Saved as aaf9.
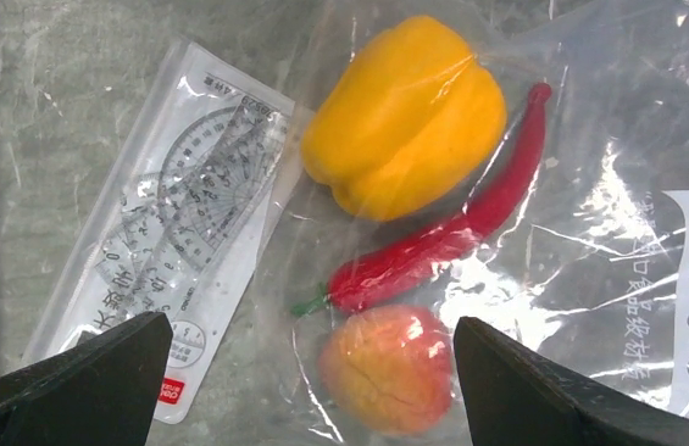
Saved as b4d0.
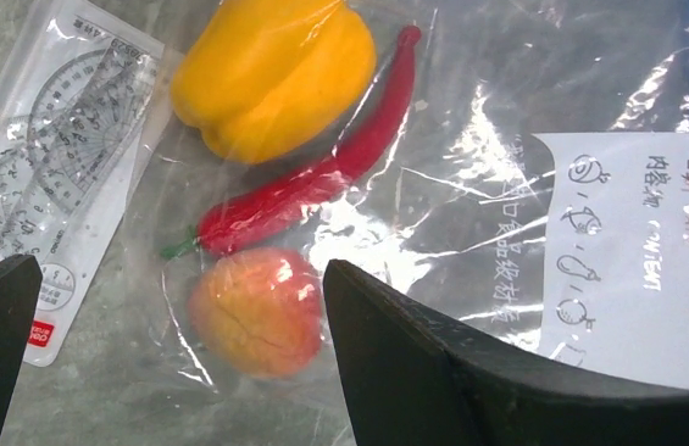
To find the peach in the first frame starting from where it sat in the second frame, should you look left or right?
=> right
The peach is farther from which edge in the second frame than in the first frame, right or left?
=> right
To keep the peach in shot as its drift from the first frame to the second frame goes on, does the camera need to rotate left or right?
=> left
